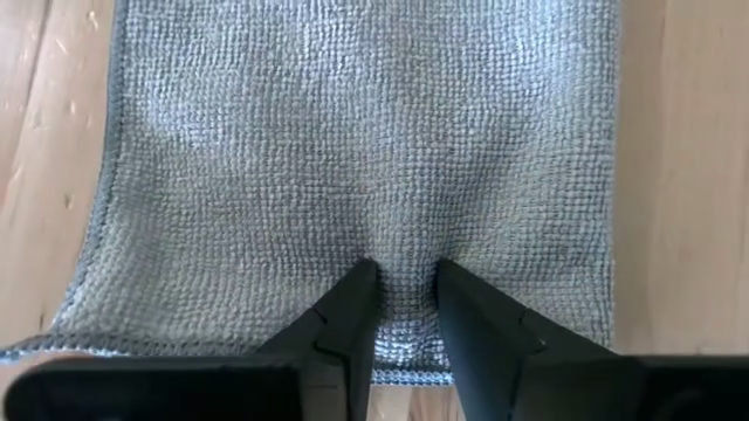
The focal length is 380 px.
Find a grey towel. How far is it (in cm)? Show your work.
Location: (342, 130)
Edge pixels: (100, 183), (610, 194)
Size in the image = sqrt((610 - 100)^2 + (194 - 183)^2) = 510 px
Physical size: about 13.7 cm
Distance from the camera = focal length * physical size / size in the image = 380 * 13.7 / 510 = 10.2 cm
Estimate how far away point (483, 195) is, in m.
0.103
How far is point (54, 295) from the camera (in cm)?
10.4
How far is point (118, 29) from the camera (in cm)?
10.7
